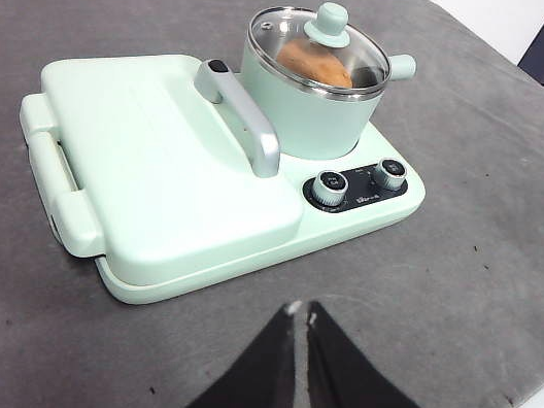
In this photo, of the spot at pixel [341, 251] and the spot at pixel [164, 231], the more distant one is the spot at pixel [341, 251].
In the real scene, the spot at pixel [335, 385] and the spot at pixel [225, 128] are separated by 0.386m, point to point.
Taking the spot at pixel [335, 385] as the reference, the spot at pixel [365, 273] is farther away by 0.407m.
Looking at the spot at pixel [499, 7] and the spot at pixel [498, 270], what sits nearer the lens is the spot at pixel [498, 270].
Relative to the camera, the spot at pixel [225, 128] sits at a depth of 0.448m.
